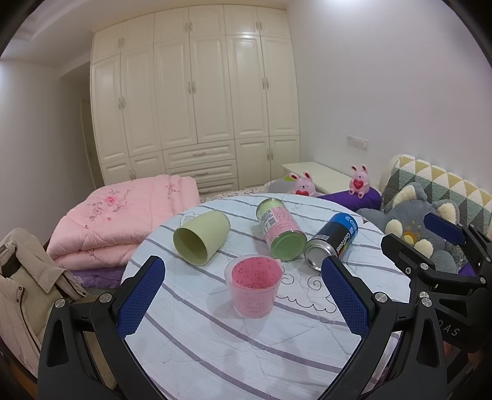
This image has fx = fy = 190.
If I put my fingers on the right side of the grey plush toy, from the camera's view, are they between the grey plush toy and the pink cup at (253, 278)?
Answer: No.
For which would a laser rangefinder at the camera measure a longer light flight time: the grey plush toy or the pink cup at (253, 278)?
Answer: The grey plush toy.
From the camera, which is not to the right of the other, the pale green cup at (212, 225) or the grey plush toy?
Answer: The pale green cup.
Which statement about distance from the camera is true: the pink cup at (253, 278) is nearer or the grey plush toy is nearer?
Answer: The pink cup is nearer.
